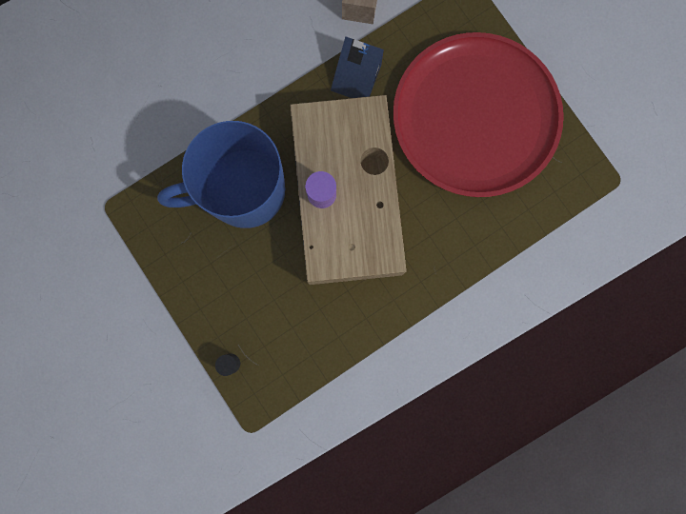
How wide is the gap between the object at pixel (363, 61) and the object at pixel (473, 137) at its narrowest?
1 in
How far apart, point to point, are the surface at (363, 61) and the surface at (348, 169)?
5 in
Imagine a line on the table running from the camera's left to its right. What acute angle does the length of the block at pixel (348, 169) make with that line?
84 degrees
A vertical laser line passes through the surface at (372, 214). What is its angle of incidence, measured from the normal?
0 degrees
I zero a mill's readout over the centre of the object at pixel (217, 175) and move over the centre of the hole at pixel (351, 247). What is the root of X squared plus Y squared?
5 in
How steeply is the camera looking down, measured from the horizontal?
84 degrees
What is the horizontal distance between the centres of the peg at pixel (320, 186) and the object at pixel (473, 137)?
7 in
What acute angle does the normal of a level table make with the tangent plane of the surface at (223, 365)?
90 degrees
